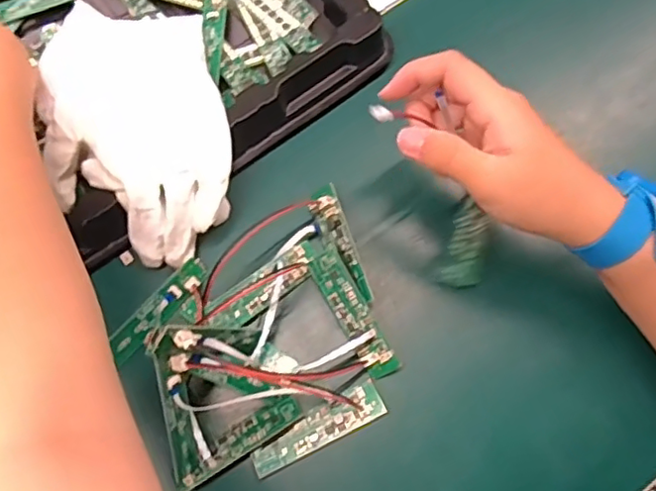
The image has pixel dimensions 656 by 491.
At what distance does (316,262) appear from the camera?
377mm

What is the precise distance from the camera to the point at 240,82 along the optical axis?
1.337 ft

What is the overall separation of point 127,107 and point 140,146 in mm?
31

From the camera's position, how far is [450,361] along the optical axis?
0.37 meters

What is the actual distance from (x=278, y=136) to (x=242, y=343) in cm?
14.9

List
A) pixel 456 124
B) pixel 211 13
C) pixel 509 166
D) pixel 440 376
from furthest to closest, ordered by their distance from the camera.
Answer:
pixel 211 13 > pixel 440 376 > pixel 456 124 > pixel 509 166

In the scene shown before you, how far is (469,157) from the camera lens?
0.30 metres

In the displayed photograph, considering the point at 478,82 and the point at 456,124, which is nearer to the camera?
the point at 478,82

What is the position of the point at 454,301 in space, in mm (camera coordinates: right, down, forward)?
(79, 35, 378)

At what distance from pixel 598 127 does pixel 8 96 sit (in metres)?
0.37

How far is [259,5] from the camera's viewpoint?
0.43 meters

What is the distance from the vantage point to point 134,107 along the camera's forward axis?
0.38 meters

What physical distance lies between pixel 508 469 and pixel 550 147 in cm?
18.8

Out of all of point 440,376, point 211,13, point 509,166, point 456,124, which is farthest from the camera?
point 211,13

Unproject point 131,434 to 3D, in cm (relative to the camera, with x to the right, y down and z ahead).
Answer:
(-8.3, 8.0, 25.5)

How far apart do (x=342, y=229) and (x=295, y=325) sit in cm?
6.8

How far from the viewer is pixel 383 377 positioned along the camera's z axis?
37.2 cm

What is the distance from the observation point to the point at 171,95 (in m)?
0.39

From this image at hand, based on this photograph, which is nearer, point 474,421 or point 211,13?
point 474,421

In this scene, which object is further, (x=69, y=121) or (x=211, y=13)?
(x=211, y=13)

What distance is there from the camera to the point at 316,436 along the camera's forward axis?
356mm

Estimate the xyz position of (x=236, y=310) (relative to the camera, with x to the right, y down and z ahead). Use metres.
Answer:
(-0.057, 0.041, 0.376)
